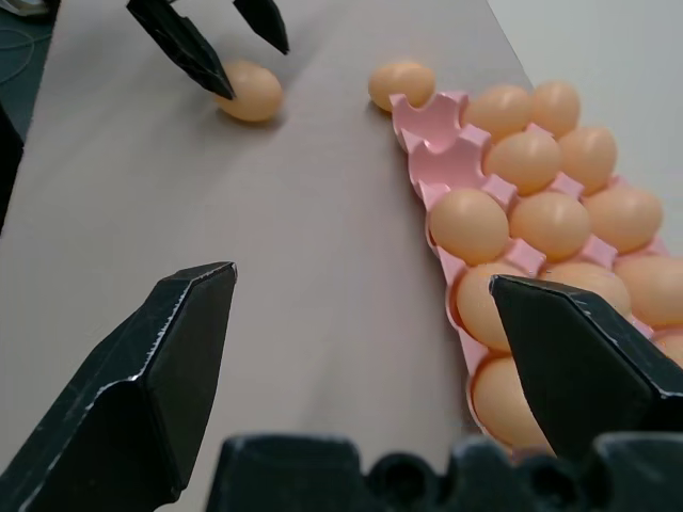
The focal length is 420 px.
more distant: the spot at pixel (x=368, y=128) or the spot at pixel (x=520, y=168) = spot at pixel (x=368, y=128)
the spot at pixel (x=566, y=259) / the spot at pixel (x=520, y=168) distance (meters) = 0.058
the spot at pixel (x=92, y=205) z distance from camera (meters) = 0.256
